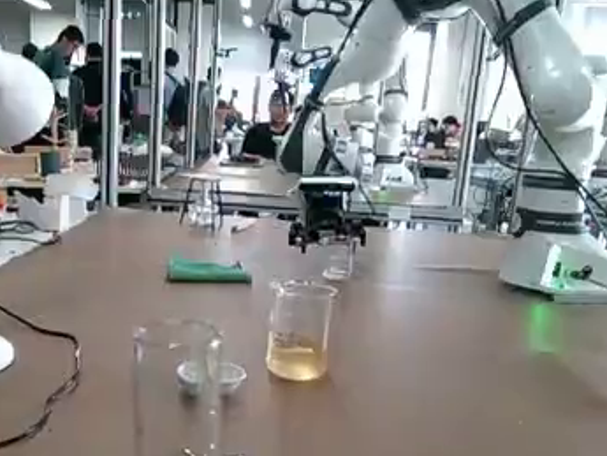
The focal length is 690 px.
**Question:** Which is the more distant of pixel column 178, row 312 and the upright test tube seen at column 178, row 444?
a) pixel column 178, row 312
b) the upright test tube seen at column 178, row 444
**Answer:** a

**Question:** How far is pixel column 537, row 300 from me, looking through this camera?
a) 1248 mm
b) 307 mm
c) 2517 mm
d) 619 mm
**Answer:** a

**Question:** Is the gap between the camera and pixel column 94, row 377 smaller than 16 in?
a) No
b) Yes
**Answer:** a

